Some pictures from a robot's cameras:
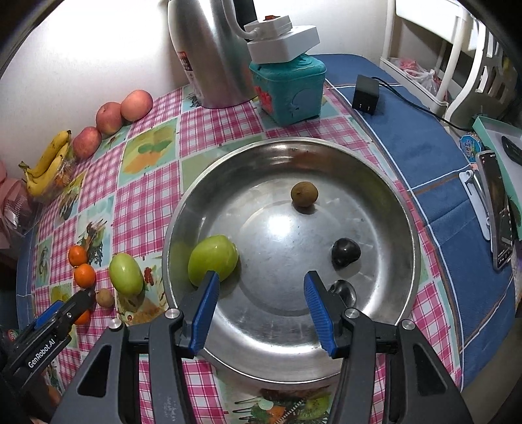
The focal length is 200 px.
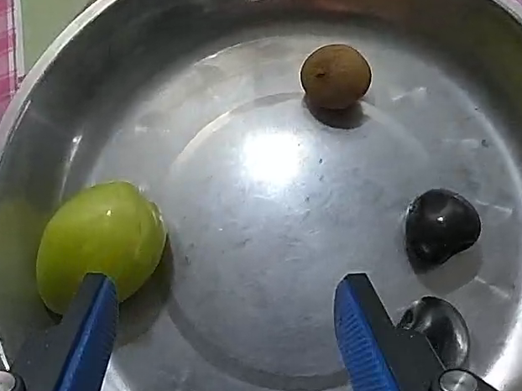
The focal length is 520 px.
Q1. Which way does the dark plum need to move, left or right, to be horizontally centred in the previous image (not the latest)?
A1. left

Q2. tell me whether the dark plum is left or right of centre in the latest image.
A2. right

